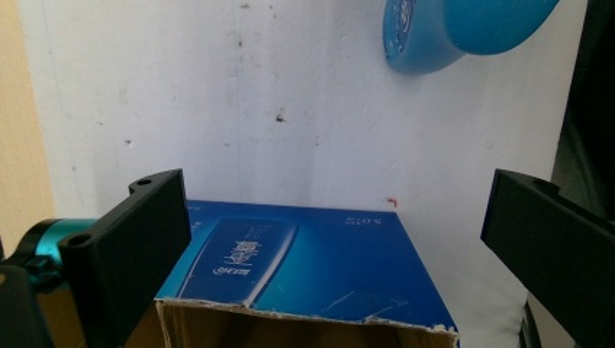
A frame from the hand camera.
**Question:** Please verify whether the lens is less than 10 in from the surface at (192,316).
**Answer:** yes

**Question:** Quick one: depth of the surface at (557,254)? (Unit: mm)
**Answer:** The camera is 74 mm from the surface at (557,254).

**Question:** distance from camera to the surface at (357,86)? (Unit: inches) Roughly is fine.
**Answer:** Approximately 11 in.

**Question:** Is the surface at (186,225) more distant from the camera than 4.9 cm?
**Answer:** yes

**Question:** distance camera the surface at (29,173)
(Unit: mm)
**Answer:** Looks like 347 mm.

